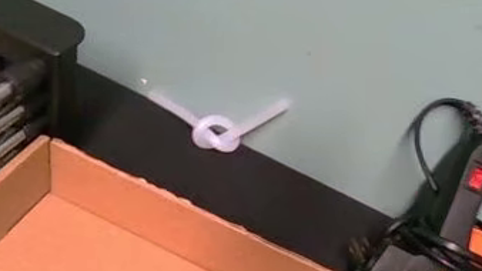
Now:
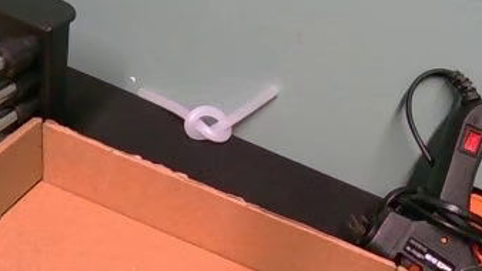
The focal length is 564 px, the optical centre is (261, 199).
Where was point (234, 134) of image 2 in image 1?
[243, 143]
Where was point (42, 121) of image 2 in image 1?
[49, 140]
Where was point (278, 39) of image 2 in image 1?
[290, 56]
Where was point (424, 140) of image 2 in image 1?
[430, 167]
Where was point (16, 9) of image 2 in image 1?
[24, 29]
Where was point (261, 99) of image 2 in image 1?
[270, 112]
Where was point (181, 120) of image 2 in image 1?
[190, 127]
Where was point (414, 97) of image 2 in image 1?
[423, 123]
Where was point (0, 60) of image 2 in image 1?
[8, 86]
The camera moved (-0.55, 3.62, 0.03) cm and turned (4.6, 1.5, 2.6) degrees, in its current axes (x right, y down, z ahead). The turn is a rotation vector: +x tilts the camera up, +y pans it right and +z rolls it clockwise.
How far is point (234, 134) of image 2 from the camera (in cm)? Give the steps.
Match in image 1: (243, 143)
Lens distortion: small
With the camera's turn undone = (243, 143) rotated by (-4.6, -1.5, -2.6) degrees = (227, 190)
Disparity in y = 190 − 134 = 56 px
Pixels from centre = 190 − 199 = -9 px
Depth = (focal length × move down − pixels from centre × move ahead) ÷ disparity = (564 × 3.62 − (-9) × 0.03) ÷ 56 = (2041.68 − (-0.27)) ÷ 56 = 2041.95 ÷ 56 = 36.5 cm
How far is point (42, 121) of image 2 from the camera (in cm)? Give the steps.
Match in image 1: (49, 140)
Lens distortion: small
With the camera's turn undone = (49, 140) rotated by (-4.6, -1.5, -2.6) degrees = (32, 195)
Disparity in y = 195 − 121 = 74 px
Pixels from centre = 195 − 199 = -4 px
Depth = (focal length × move down − pixels from centre × move ahead) ÷ disparity = (564 × 3.62 − (-4) × 0.03) ÷ 74 = (2041.68 − (-0.12)) ÷ 74 = 2041.8 ÷ 74 = 27.6 cm
